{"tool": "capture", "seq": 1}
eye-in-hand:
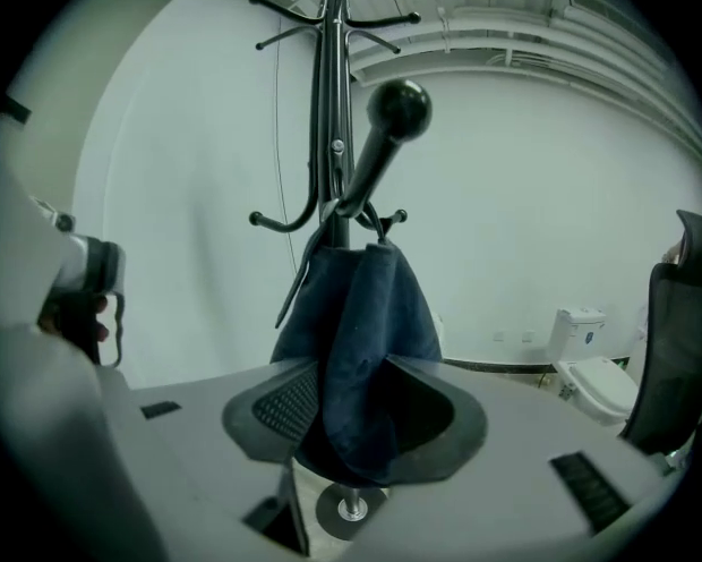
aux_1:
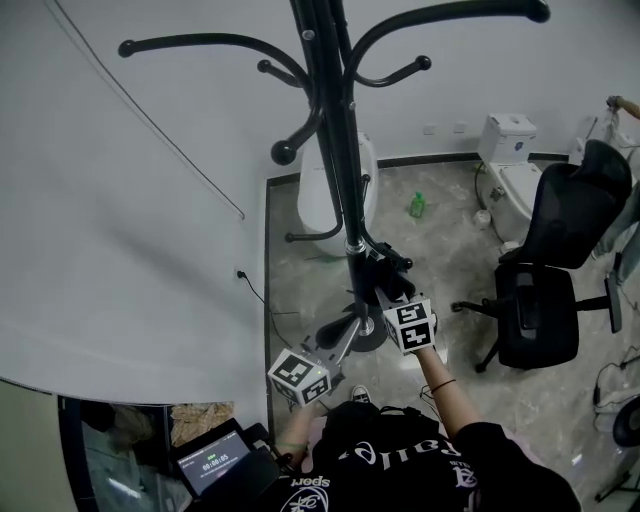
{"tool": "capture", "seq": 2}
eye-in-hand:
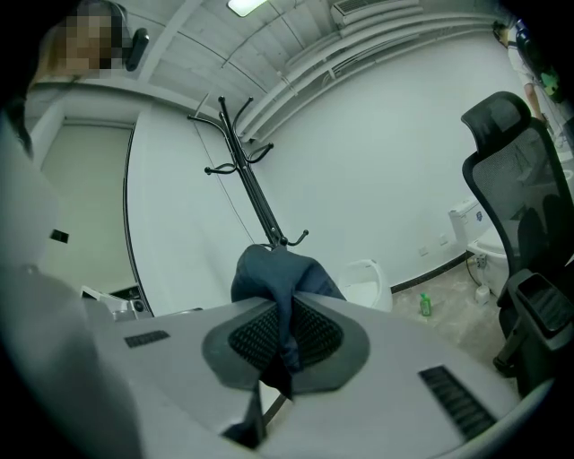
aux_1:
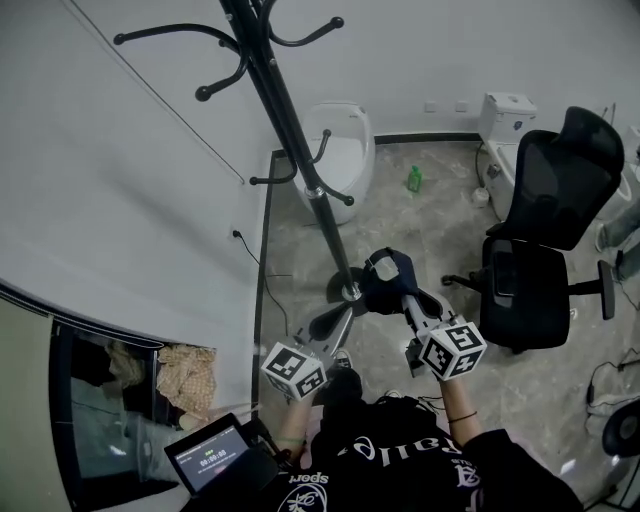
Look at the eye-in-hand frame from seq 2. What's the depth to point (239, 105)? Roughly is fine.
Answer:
~141 cm.
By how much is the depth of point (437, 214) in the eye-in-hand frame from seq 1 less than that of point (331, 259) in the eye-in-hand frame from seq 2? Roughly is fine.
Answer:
42 cm.
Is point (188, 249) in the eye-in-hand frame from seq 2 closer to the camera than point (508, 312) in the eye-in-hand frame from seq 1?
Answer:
Yes.
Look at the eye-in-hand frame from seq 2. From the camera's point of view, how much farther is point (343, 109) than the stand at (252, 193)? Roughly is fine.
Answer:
~78 cm.
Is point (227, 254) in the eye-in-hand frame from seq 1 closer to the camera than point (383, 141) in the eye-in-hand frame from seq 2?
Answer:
Yes.
